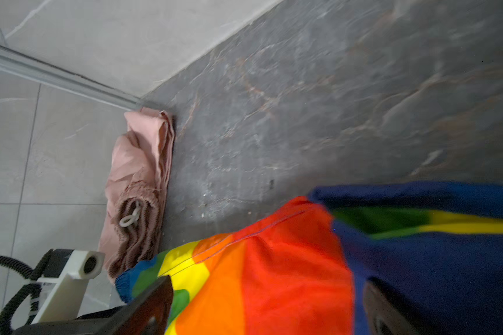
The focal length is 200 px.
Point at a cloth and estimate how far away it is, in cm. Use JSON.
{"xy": [142, 152], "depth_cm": 37.5}
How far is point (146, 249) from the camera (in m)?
0.313
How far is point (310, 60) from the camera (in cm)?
16.6
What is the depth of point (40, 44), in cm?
37.1
